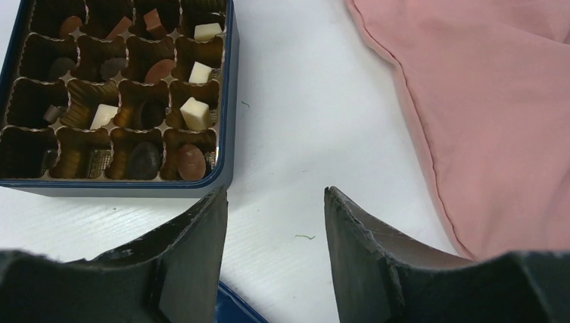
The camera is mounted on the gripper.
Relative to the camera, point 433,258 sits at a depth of 0.069 m.
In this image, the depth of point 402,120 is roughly 0.317 m.
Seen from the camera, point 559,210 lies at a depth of 0.264 m.
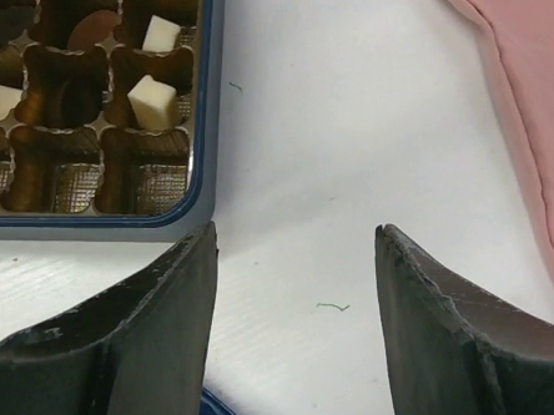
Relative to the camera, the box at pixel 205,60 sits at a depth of 0.257 m.
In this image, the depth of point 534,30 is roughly 0.305 m.
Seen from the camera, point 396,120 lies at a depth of 0.310 m.
